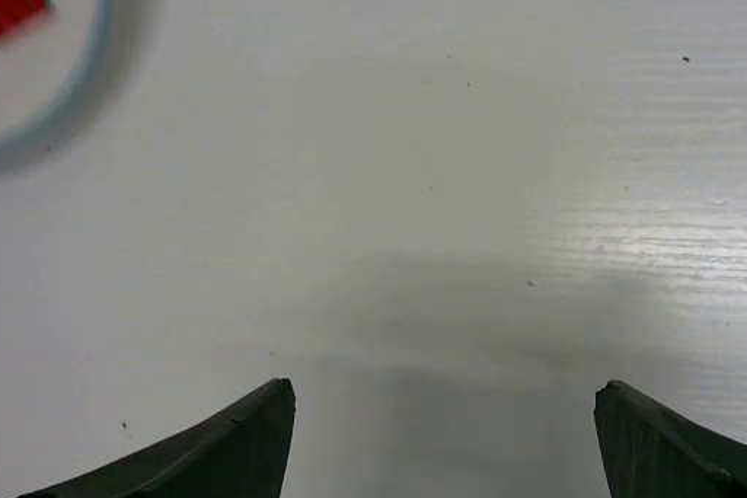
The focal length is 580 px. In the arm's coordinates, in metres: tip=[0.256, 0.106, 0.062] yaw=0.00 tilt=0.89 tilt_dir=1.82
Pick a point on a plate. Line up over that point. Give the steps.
Plate: pixel (44, 3)
Where the gripper would land: (503, 366)
Gap right in the picture ~ -0.218 m
Gap up in the picture ~ 0.169 m
Picture right, in the arm's axes = (cos(yaw), sin(yaw)) = (cos(0.00), sin(0.00)) = (1.000, 0.000)
Picture up, in the arm's axes = (-sin(yaw), cos(yaw)) = (0.000, 1.000)
Move = gap right * picture right + gap up * picture up = -0.218 * (1.000, 0.000) + 0.169 * (0.000, 1.000) = (-0.218, 0.169) m
Goal = tip + move = (0.256, 0.106) + (-0.218, 0.169) = (0.038, 0.275) m
Distance to move = sqrt((-0.218)**2 + 0.169**2) = 0.276 m
Lined up already (within 0.02 m)? 0.276 >= 0.02, so no
